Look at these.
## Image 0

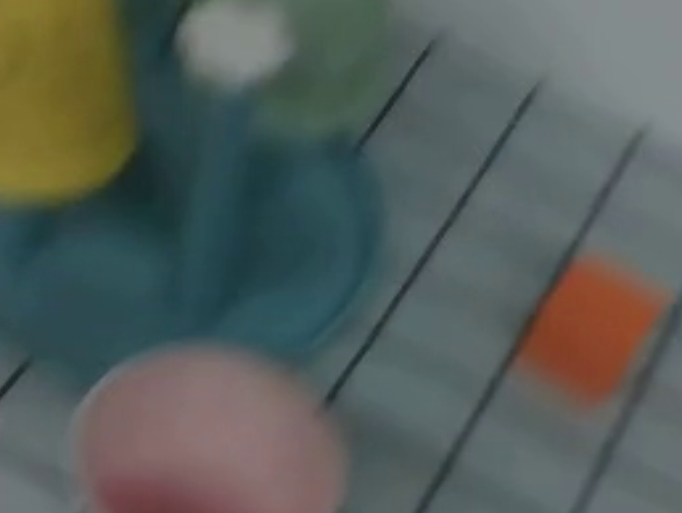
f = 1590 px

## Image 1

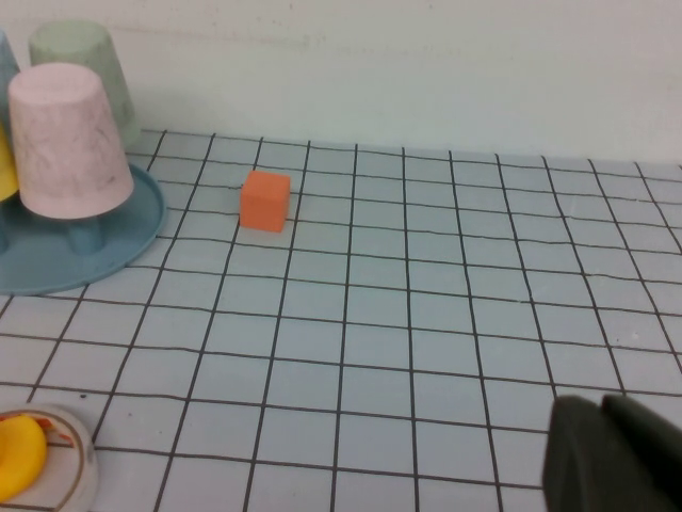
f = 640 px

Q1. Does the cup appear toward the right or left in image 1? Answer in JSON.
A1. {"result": "left"}

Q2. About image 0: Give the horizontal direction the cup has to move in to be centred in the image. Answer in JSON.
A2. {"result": "right"}

